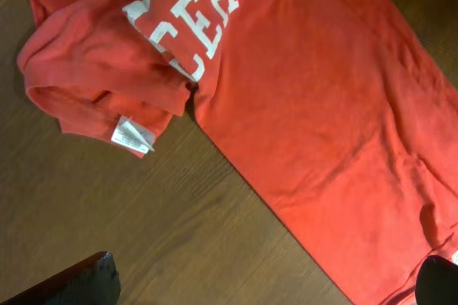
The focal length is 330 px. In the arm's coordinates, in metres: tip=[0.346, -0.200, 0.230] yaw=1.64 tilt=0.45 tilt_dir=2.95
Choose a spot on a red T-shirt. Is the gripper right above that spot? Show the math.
Red T-shirt: pixel (333, 113)
Spot straight below the gripper: (238, 187)
Error right in the image ≈ 0.097 m
Error up in the image ≈ 0.077 m
Image right, in the arm's axes = (cos(yaw), sin(yaw)) = (cos(1.64), sin(1.64)) = (-0.069, 0.998)
Image up, in the arm's axes = (-sin(yaw), cos(yaw)) = (-0.998, -0.069)
Move = error right · image right + error up · image up = 0.097 · (-0.069, 0.998) + 0.077 · (-0.998, -0.069) = (-0.084, 0.091) m
New position = tip + move = (0.346, -0.200) + (-0.084, 0.091) = (0.262, -0.109) m
Distance to move = √((-0.084)² + 0.091²) = 0.124 m
Lined up (within 0.02 m)? 0.124 ≥ 0.02, so no
